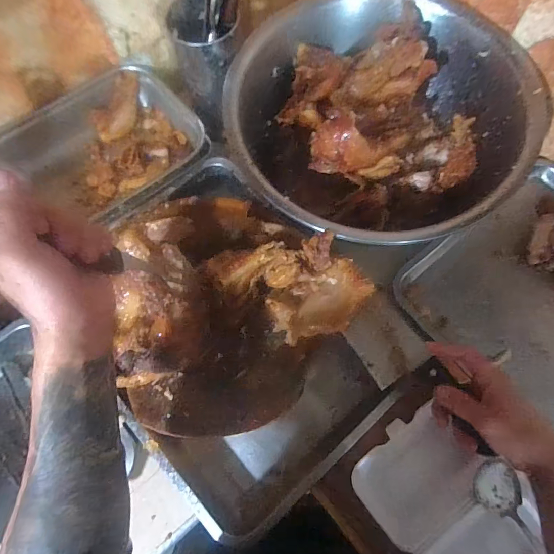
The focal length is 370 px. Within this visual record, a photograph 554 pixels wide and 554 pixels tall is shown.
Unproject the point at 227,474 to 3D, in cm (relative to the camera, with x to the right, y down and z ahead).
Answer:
(-6.4, 26.2, 47.1)

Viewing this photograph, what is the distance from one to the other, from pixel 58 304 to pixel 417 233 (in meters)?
0.38

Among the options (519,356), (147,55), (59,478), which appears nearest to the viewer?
(59,478)

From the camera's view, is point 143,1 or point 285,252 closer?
point 285,252

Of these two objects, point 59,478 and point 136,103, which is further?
point 136,103

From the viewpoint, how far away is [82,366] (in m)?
0.28

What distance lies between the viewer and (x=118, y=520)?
0.29 m

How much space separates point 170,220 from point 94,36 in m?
0.31

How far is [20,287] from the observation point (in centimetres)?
25.9

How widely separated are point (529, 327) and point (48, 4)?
0.78 metres

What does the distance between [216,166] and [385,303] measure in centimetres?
32.4

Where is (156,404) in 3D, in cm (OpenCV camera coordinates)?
(-14.1, 15.4, 43.5)

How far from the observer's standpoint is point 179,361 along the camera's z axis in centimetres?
44.4

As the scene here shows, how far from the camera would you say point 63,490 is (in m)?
0.27

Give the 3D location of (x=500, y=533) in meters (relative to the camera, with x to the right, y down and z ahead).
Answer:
(0.260, 0.300, 0.397)

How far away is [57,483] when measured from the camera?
26.7 centimetres

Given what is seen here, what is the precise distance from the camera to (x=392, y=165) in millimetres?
522

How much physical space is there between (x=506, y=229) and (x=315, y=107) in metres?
0.34

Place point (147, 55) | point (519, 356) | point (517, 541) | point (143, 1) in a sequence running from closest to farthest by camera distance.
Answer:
1. point (517, 541)
2. point (519, 356)
3. point (143, 1)
4. point (147, 55)

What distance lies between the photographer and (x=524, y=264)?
0.54 m

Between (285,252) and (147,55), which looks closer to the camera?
(285,252)

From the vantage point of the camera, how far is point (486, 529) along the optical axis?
0.40 m

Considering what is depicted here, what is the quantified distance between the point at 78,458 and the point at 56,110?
555mm
